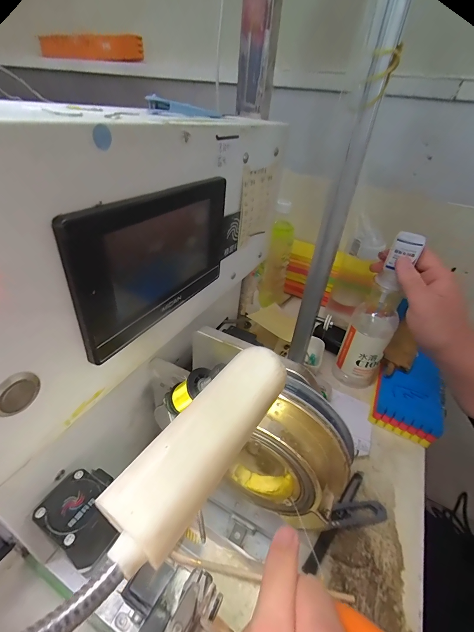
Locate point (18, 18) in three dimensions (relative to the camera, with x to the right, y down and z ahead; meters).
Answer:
(-0.528, -0.720, 0.711)

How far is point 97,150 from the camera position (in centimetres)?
12.9

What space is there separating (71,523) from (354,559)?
0.863 feet

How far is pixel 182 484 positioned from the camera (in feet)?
0.279

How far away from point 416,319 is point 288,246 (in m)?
0.266

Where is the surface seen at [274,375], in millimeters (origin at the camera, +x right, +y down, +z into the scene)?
(15, 24, 120)

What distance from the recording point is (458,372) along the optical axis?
1.096 feet

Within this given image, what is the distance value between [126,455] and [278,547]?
0.193 metres

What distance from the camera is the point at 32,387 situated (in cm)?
13.9

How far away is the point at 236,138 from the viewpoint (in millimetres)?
222

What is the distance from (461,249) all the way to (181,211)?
1.987 ft

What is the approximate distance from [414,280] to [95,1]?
882mm

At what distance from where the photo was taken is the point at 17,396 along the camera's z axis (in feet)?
0.436

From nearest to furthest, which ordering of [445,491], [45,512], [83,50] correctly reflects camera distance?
[45,512]
[83,50]
[445,491]

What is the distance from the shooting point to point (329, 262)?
1.062 feet

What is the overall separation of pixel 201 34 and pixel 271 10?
354mm

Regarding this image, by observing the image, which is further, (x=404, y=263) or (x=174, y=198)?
(x=404, y=263)

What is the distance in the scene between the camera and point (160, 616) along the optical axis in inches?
6.05

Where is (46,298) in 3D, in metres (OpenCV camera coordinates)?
(-0.085, -0.008, 0.131)

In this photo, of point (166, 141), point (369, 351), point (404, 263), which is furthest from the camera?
point (369, 351)

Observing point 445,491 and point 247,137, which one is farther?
point 445,491

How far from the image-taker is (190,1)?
53.0cm
